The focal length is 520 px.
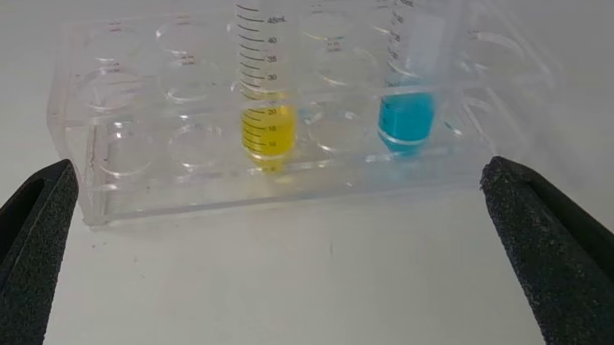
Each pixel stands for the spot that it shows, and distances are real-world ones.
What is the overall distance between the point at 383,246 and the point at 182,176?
0.120m

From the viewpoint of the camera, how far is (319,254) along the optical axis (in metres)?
0.272

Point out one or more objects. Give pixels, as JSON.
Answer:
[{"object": "clear rack", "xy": [119, 147]}]

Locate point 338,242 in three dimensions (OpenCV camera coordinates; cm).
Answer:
(1.6, 3.8, 27.8)

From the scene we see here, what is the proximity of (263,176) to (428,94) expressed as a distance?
0.329 feet

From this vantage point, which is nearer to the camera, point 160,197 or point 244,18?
point 244,18

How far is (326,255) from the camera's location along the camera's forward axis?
10.71 inches

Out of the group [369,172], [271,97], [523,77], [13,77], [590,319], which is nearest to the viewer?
[590,319]

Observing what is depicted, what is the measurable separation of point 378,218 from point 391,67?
8.3 centimetres

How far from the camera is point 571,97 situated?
377 mm

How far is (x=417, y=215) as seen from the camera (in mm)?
295

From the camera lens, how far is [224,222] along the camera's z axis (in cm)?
27.9

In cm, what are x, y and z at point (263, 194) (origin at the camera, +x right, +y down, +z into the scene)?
(-2.5, 1.3, 29.1)

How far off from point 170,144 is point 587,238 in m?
0.253

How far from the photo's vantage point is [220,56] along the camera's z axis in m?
0.376

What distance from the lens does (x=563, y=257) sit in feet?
0.307

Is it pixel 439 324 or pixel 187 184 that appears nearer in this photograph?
pixel 439 324

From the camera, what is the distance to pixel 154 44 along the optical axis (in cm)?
38.1
